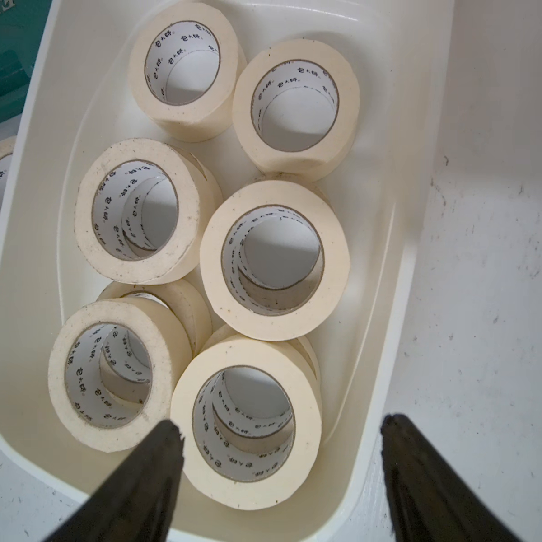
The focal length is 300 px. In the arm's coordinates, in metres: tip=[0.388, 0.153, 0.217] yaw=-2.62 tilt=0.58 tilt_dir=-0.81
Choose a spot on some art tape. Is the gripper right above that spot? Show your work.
Art tape: at (275, 323)
Spot straight below the gripper: (303, 354)
Offset right in the image ~ -0.021 m
Offset up in the image ~ 0.024 m
Image right, in the arm's axes = (cos(yaw), sin(yaw)) = (cos(-2.62), sin(-2.62)) = (-0.867, -0.498)
Image up, in the arm's axes = (-sin(yaw), cos(yaw)) = (0.498, -0.867)
Move = offset right * image right + offset up * image up = -0.021 * (-0.867, -0.498) + 0.024 * (0.498, -0.867) = (0.030, -0.010) m
Target = tip + move = (0.388, 0.153) + (0.030, -0.010) = (0.418, 0.143) m
Distance to move = sqrt(0.030**2 + (-0.010)**2) = 0.032 m
Lined up (within 0.02 m)? 0.032 >= 0.02, so no
